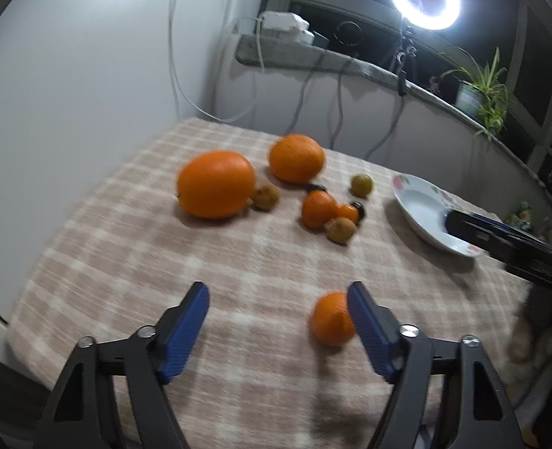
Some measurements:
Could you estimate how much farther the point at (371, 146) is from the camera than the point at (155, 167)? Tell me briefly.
Around 30.6 cm, I think.
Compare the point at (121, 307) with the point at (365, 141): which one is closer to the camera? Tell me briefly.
the point at (121, 307)
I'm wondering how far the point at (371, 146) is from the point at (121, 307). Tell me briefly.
They're about 63.4 cm apart.
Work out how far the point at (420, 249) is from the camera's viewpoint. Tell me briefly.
24.6 cm, roughly.
